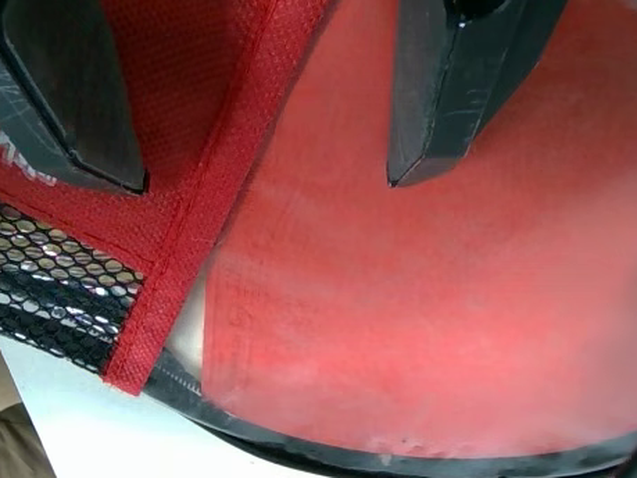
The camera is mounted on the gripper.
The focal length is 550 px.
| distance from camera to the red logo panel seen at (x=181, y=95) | 4 in. |
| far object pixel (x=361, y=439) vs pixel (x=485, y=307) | Pixel (x=361, y=439). |
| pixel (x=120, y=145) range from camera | 4 in. |
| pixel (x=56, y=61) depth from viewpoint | 3 in. |
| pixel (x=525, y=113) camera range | 4 in. |
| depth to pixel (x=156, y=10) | 4 in. |
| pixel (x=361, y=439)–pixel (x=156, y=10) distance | 5 in. |
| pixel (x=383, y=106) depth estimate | 4 in. |
